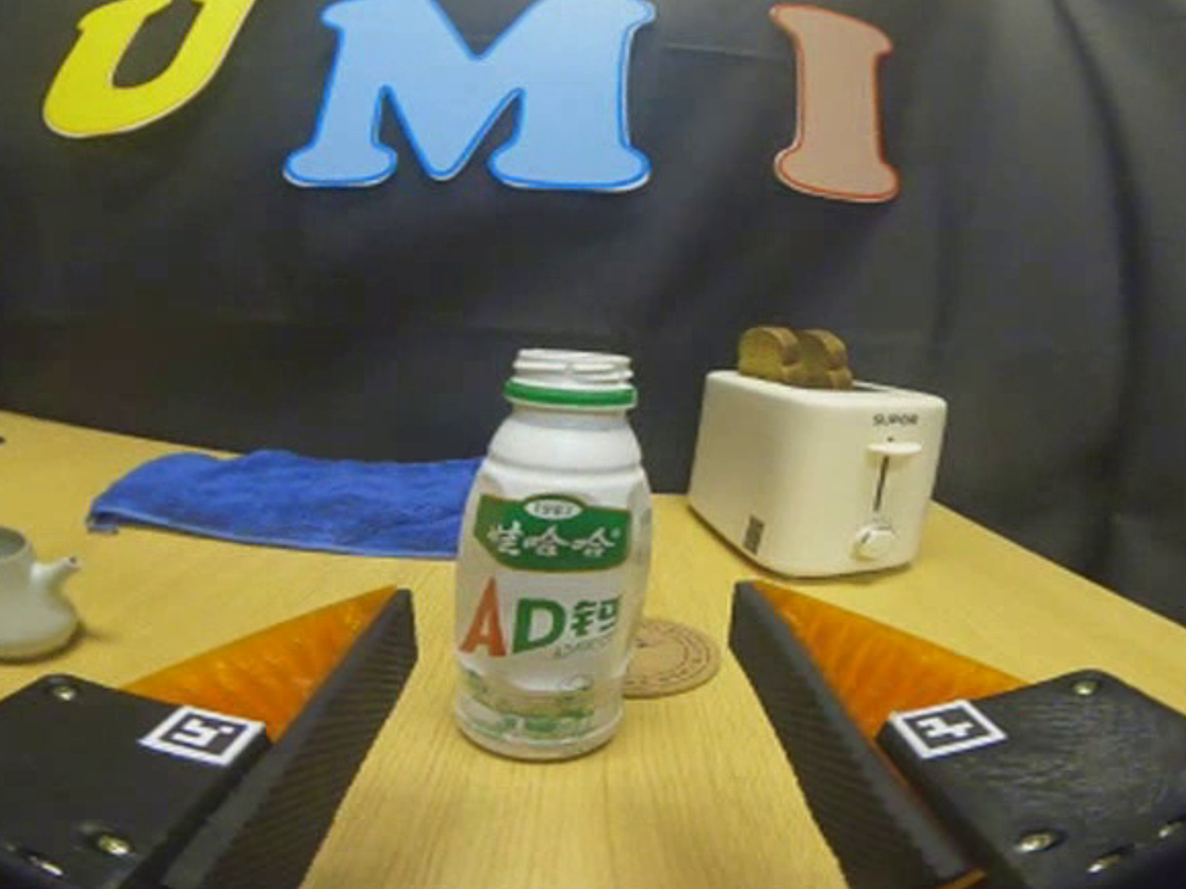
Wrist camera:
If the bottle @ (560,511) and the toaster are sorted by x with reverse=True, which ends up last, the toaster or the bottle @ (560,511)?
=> the bottle
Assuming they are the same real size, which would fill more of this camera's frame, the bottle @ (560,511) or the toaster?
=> the bottle
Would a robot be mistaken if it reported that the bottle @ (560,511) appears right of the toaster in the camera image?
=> yes
